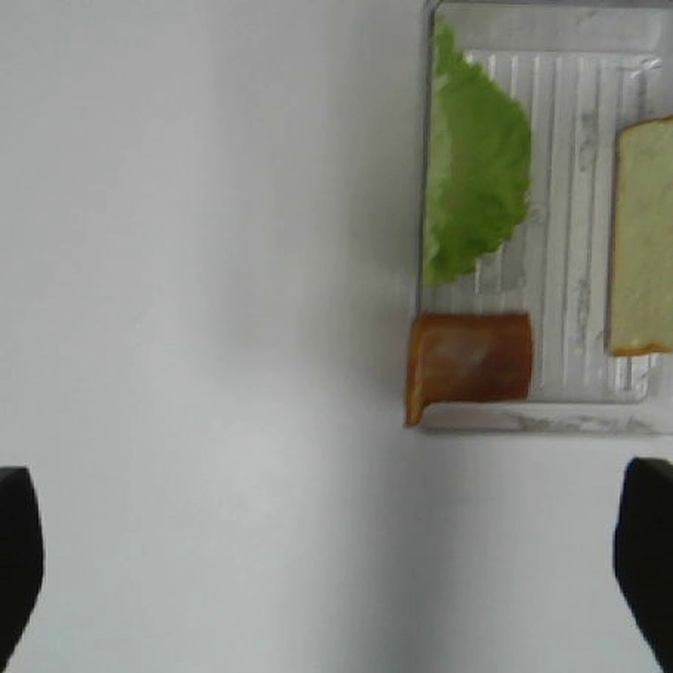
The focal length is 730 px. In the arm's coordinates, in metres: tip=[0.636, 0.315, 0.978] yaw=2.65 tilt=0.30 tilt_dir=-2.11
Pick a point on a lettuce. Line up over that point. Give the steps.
Lettuce: pixel (481, 132)
Where the gripper would land: (312, 354)
Offset right in the picture ≈ 0.081 m
Offset up in the picture ≈ 0.111 m
Picture right, in the arm's axes = (cos(yaw), sin(yaw)) = (cos(2.65), sin(2.65)) = (-0.882, 0.472)
Picture up, in the arm's axes = (-sin(yaw), cos(yaw)) = (-0.472, -0.882)
Move = offset right * picture right + offset up * picture up = 0.081 * (-0.882, 0.472) + 0.111 * (-0.472, -0.882) = (-0.124, -0.060) m
Goal = tip + move = (0.636, 0.315) + (-0.124, -0.060) = (0.512, 0.255) m
Length of the move = sqrt((-0.124)^2 + (-0.060)^2) = 0.138 m
Lined up already (within 0.02 m)? 0.138 >= 0.02, so no
